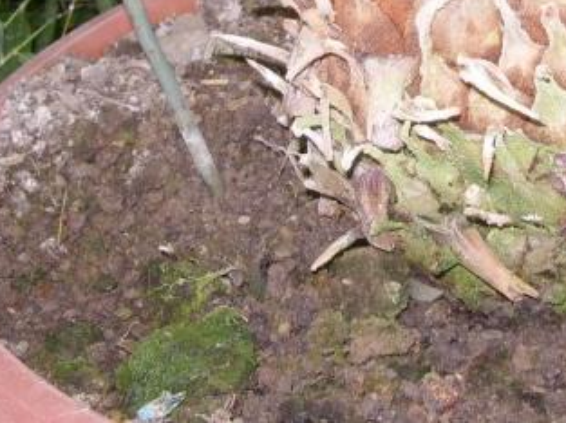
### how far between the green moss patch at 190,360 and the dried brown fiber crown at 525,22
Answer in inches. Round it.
7in

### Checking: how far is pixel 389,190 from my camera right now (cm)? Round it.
Close to 70cm.

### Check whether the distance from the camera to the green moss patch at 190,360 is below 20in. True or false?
False

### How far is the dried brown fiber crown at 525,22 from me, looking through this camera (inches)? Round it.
Somewhere near 26in.

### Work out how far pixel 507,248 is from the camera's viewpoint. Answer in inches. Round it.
Somewhere near 27in.

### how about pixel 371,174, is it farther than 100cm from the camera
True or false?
False

